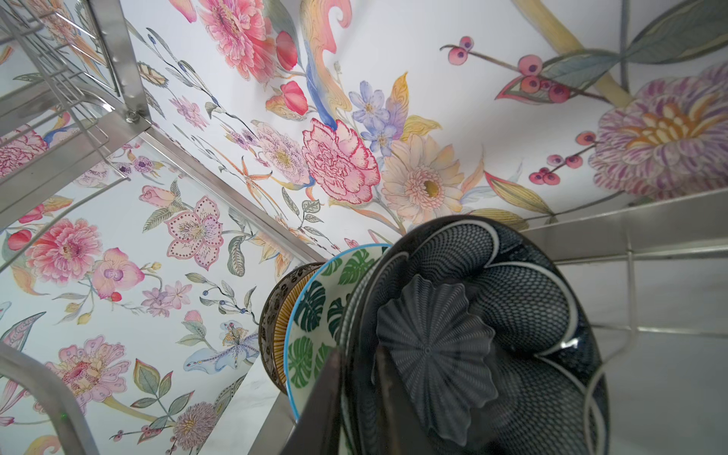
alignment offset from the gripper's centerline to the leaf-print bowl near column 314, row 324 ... 1.1 inches to the left / 1.6 inches down
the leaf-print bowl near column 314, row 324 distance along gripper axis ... 2.1 inches
